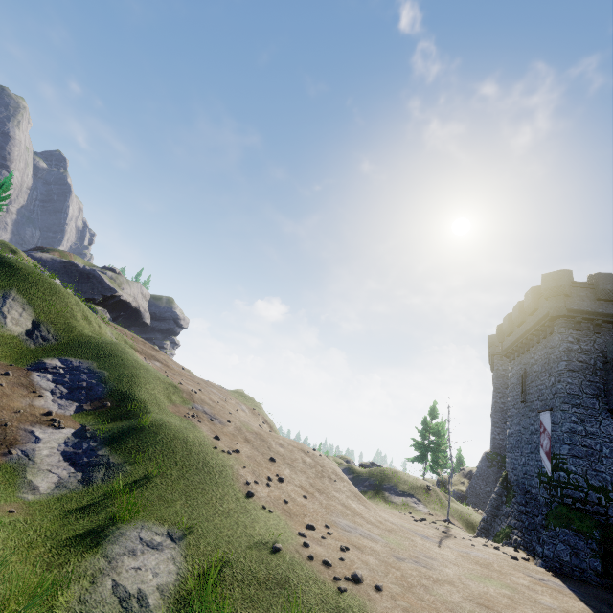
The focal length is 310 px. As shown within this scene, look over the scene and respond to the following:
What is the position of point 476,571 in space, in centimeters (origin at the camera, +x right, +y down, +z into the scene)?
(633, 986, 1141)

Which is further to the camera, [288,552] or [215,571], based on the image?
[288,552]

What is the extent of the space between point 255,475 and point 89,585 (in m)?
7.04

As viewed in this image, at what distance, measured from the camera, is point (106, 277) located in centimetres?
6144

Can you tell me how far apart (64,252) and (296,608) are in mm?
77985

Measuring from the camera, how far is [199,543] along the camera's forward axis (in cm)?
787

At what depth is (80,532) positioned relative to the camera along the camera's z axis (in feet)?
23.7

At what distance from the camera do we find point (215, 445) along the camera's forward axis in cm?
1318

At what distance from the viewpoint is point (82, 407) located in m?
13.6

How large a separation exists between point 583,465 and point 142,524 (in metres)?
21.8

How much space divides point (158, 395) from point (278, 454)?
728 centimetres

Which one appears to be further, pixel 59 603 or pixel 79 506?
pixel 79 506

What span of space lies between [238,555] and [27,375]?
43.9 feet

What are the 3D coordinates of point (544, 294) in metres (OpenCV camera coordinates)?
(16.36, -0.82, 21.06)

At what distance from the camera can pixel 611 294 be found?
63.5 feet

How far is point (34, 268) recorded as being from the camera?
72.3 ft

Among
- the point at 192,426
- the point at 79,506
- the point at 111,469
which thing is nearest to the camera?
the point at 79,506

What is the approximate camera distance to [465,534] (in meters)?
19.8

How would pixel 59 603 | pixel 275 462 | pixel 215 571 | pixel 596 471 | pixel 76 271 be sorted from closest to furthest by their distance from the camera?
pixel 59 603 < pixel 215 571 < pixel 275 462 < pixel 596 471 < pixel 76 271

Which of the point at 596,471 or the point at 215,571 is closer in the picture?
the point at 215,571

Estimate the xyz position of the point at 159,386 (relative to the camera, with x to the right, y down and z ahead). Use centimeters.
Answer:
(-852, 464, 1777)

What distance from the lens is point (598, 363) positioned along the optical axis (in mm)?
18750

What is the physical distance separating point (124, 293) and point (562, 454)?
72.3 meters
